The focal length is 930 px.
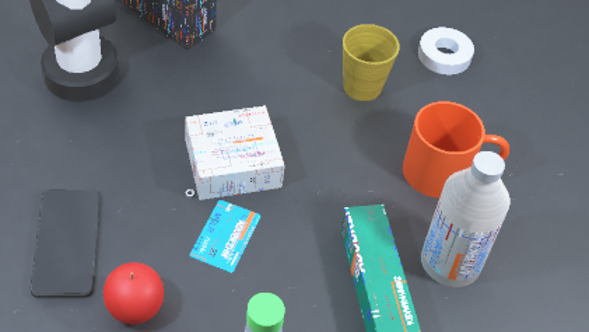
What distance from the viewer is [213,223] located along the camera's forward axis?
1.081 meters

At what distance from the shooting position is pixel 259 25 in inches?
50.80

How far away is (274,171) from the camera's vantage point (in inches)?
42.99

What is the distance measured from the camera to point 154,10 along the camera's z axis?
4.087ft

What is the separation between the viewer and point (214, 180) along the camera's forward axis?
107.5cm

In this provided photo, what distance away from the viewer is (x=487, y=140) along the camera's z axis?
1.101m

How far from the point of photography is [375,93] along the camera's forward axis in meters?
1.210
